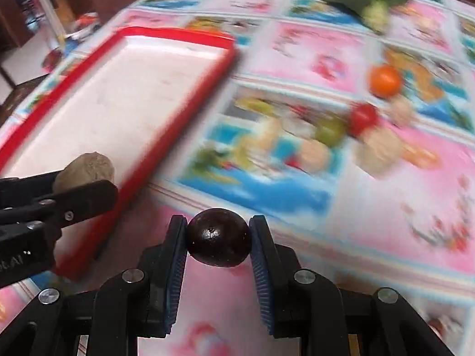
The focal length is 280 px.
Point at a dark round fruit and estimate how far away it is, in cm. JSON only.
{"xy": [217, 241], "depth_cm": 10.6}
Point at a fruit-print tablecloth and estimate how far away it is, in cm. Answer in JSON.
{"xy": [444, 192], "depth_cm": 17.1}
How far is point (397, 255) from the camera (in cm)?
15.6
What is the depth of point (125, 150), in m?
0.261
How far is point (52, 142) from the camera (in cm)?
29.3
